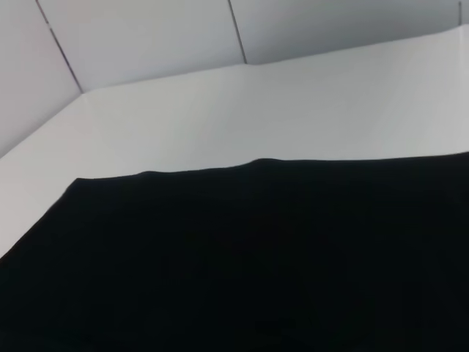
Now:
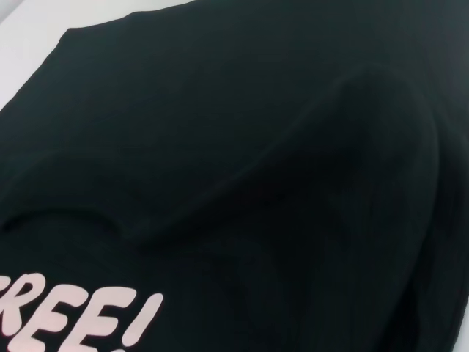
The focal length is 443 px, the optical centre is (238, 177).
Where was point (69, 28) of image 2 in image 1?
[77, 178]
